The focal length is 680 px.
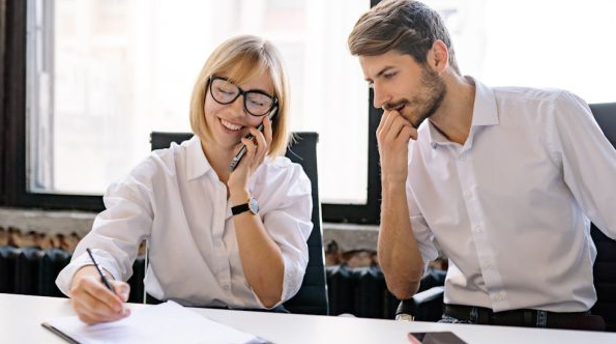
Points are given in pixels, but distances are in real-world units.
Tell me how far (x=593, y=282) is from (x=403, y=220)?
502mm

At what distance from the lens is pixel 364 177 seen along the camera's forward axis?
250 centimetres

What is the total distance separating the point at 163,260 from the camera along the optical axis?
173 centimetres

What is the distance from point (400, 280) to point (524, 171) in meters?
0.42

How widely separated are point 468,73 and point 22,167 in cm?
185

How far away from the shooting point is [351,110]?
8.21 feet

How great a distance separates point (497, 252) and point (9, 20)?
2.24 metres

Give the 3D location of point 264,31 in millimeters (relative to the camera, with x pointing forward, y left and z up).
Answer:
(2578, 166, 536)

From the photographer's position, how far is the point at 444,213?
171cm

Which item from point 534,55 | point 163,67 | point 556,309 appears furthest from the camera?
point 163,67

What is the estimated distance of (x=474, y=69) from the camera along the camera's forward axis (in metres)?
2.34

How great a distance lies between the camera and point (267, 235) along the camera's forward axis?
1675mm

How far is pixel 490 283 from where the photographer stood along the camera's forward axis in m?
1.64

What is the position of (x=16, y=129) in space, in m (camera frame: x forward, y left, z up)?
(2.83, 1.22, 0.18)

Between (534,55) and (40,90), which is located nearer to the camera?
(534,55)

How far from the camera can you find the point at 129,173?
1.76m

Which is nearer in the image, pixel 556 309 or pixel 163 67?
pixel 556 309

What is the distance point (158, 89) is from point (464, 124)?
1419 millimetres

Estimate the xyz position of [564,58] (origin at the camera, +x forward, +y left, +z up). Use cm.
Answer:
(225, -86, 38)

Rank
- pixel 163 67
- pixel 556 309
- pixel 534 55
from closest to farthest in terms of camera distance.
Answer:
pixel 556 309
pixel 534 55
pixel 163 67

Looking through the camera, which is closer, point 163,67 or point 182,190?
point 182,190

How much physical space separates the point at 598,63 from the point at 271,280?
1.34m

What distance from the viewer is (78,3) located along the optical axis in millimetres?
2819
